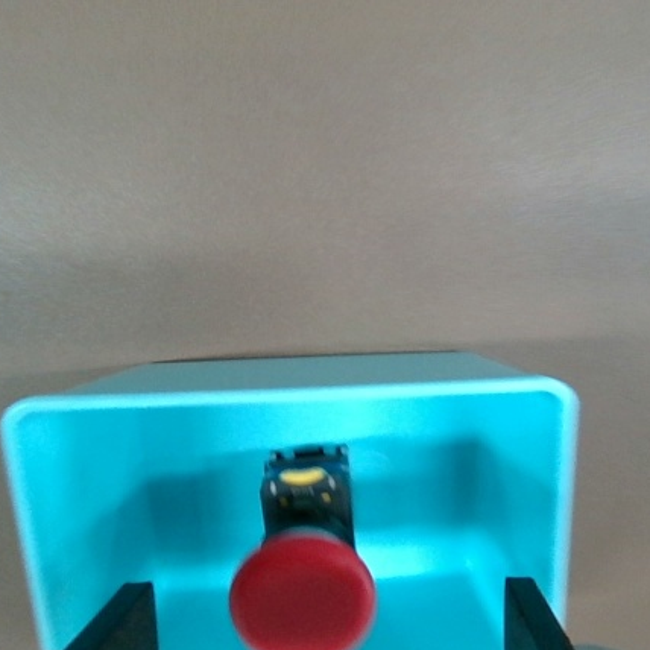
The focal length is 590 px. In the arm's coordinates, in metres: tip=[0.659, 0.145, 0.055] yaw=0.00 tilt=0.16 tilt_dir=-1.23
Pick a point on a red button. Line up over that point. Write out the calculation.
Red button: at (302, 593)
Where the gripper would land: (333, 593)
Error right in the picture ≈ -0.007 m
Error up in the picture ≈ 0.010 m
Picture right, in the arm's axes = (cos(yaw), sin(yaw)) = (cos(0.00), sin(0.00)) = (1.000, 0.000)
Picture up, in the arm's axes = (-sin(yaw), cos(yaw)) = (0.000, 1.000)
Move = error right × picture right + error up × picture up = -0.007 × (1.000, 0.000) + 0.010 × (0.000, 1.000) = (-0.007, 0.010) m
New position = tip + move = (0.659, 0.145) + (-0.007, 0.010) = (0.652, 0.155) m
Distance to move = √((-0.007)² + 0.010²) = 0.012 m
Lined up before the move (within 0.02 m)? 0.012 < 0.02, so yes
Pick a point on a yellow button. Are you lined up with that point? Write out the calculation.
Yellow button: at (296, 477)
Where the gripper would land: (333, 593)
Error right in the picture ≈ -0.009 m
Error up in the picture ≈ 0.028 m
Picture right, in the arm's axes = (cos(yaw), sin(yaw)) = (cos(0.00), sin(0.00)) = (1.000, 0.000)
Picture up, in the arm's axes = (-sin(yaw), cos(yaw)) = (0.000, 1.000)
Move = error right × picture right + error up × picture up = -0.009 × (1.000, 0.000) + 0.028 × (0.000, 1.000) = (-0.009, 0.028) m
New position = tip + move = (0.659, 0.145) + (-0.009, 0.028) = (0.650, 0.173) m
Distance to move = √((-0.009)² + 0.028²) = 0.029 m
Lined up (within 0.02 m)? 0.029 ≥ 0.02, so no
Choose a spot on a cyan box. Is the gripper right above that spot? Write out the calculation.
Cyan box: at (134, 466)
Where the gripper would land: (333, 593)
Error right in the picture ≈ -0.071 m
Error up in the picture ≈ 0.017 m
Picture right, in the arm's axes = (cos(yaw), sin(yaw)) = (cos(0.00), sin(0.00)) = (1.000, 0.000)
Picture up, in the arm's axes = (-sin(yaw), cos(yaw)) = (0.000, 1.000)
Move = error right × picture right + error up × picture up = -0.071 × (1.000, 0.000) + 0.017 × (0.000, 1.000) = (-0.071, 0.017) m
New position = tip + move = (0.659, 0.145) + (-0.071, 0.017) = (0.588, 0.162) m
Distance to move = √((-0.071)² + 0.017²) = 0.073 m
Lined up (within 0.02 m)? 0.073 ≥ 0.02, so no
